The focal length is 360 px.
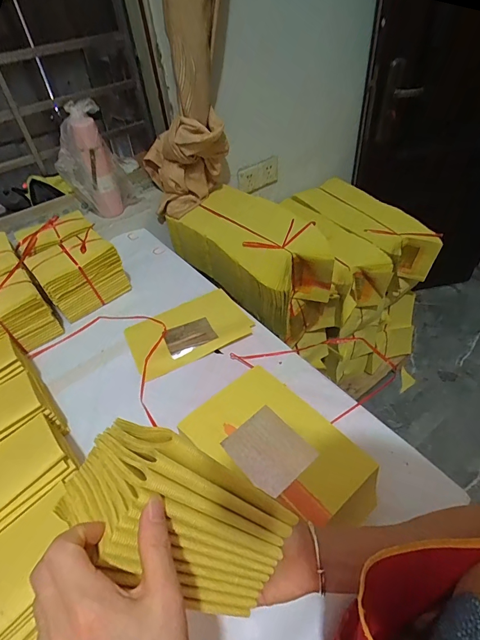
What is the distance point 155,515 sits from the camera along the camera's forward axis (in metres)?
0.24

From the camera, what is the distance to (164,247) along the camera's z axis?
0.98 m

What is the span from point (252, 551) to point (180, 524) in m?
0.08

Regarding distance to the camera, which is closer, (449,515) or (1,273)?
(449,515)

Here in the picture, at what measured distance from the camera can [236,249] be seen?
907mm

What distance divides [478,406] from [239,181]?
1397mm

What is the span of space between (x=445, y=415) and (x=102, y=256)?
4.919ft

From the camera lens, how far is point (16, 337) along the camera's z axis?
72.0 cm

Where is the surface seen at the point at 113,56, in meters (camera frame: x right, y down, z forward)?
(-0.580, -1.205, 1.649)

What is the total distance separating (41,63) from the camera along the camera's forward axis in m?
1.95

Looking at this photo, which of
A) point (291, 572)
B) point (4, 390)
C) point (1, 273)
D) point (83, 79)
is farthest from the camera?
point (83, 79)

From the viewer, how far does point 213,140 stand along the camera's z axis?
95.4 centimetres

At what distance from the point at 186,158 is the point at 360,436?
2.702 feet

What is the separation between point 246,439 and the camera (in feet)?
1.63

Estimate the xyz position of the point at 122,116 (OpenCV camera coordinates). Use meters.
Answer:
(-0.602, -1.044, 1.852)

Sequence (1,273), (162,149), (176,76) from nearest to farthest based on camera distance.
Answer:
1. (1,273)
2. (176,76)
3. (162,149)

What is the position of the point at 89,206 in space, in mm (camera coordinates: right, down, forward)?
(-437, -328, 1042)

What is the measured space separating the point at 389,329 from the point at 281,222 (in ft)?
2.79

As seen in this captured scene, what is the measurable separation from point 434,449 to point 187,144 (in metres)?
1.42

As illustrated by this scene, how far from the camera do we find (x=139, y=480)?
253mm

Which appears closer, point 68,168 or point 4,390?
point 4,390

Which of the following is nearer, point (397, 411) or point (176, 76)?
point (176, 76)

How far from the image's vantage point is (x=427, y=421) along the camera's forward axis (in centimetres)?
155.4
